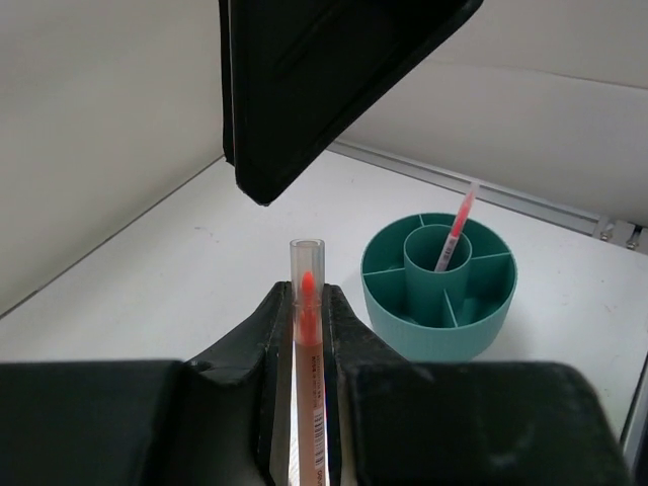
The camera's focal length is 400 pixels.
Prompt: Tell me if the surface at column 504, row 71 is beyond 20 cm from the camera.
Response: Yes.

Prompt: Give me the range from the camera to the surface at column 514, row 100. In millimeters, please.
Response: About 542 mm.

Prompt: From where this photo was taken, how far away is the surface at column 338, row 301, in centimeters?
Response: About 12.2 cm.

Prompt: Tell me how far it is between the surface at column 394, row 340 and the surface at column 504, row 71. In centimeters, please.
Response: About 39.4 cm.

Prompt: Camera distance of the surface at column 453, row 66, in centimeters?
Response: About 56.4 cm.

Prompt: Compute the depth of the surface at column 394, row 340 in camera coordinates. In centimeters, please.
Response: About 38.9 cm.

